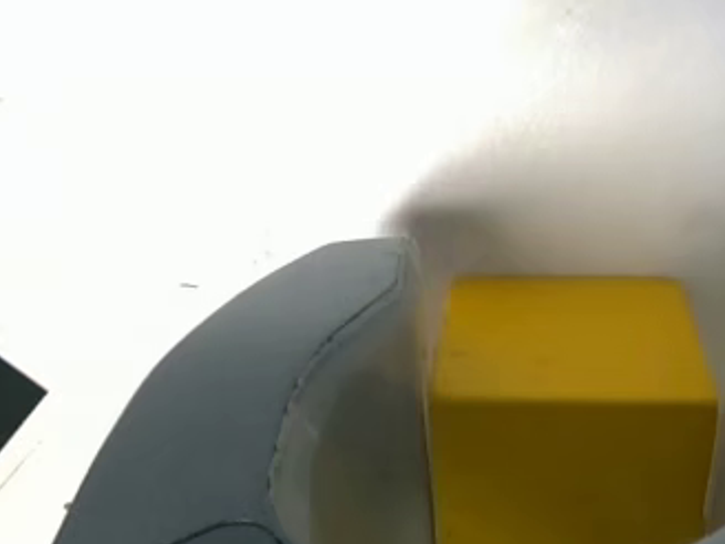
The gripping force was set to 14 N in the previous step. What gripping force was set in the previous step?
14 N
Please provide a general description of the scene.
A yellow block rests on a bright white surface at the lower right, with a curved grey gripper finger beside it. The upper left is strongly lit, while a soft shadow falls around the block. A small dark corner of something is visible at the left edge.
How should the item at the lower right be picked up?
Grip it evenly by opposite sides.
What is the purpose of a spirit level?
A spirit level shows whether a surface is horizontal or vertical.
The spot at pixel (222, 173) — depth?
15.5 cm.
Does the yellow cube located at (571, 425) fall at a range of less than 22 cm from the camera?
Yes.
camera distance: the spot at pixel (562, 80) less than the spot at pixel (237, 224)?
Yes.
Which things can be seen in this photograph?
A yellow block, a grey gripper finger, a white surface and part of a dark shape at the left edge are visible.
